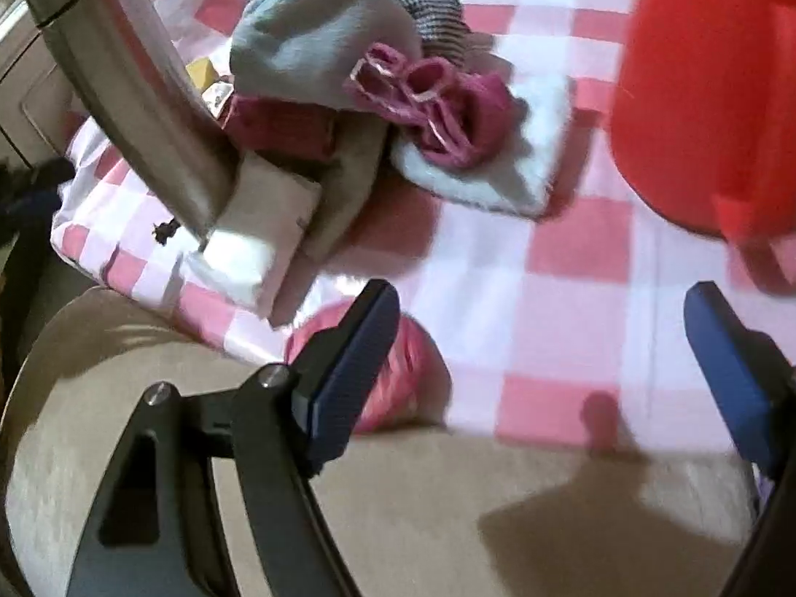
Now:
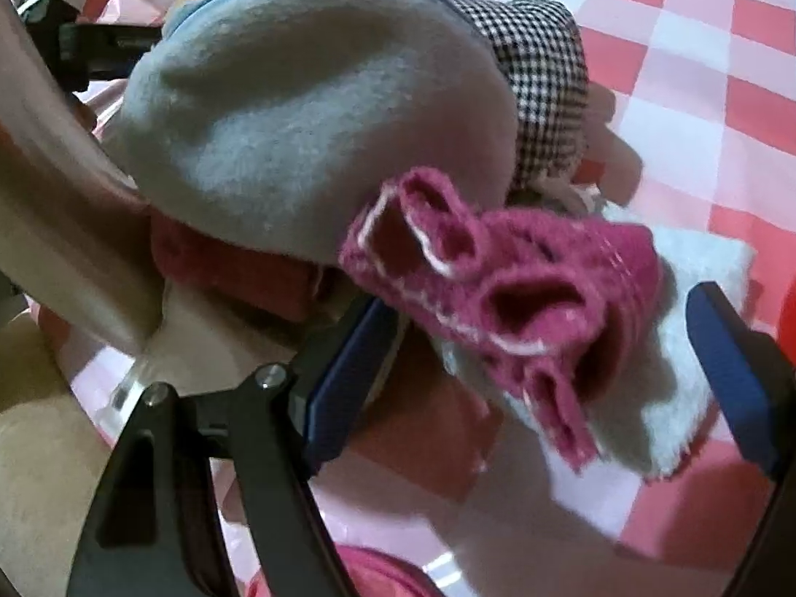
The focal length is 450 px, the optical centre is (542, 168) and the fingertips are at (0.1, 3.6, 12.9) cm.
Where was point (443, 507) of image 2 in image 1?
[413, 264]
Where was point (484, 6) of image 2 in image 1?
out of view
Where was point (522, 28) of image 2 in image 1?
out of view
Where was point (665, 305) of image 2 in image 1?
[524, 118]
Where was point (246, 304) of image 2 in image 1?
[290, 157]
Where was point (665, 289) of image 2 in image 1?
[524, 111]
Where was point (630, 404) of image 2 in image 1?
[507, 163]
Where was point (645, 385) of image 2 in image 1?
[515, 152]
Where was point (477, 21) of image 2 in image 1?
out of view
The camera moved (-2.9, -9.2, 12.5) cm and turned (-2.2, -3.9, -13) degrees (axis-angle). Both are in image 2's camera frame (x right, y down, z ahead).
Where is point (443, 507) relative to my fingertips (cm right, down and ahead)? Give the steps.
Same point in image 1: (413, 264)
Lens distortion: too large to triangulate
Depth: about 12.3 cm
Right of the camera: about -3.5 cm
Down from the camera: about 12.0 cm
Offset = (right, down, depth) - fingertips = (-3.5, 12.0, 12.3) - (0.1, 3.6, 12.9) = (-3.6, 8.4, -0.6) cm
Between the fingers? no
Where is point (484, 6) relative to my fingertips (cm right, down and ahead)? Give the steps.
Same point in image 1: out of view, so can't triangulate
Depth: about 17.3 cm
Right of the camera: about -2.3 cm
Down from the camera: about -6.6 cm
Offset = (right, down, depth) - fingertips = (-2.3, -6.6, 17.3) - (0.1, 3.6, 12.9) = (-2.4, -10.2, 4.4) cm
Between the fingers? no
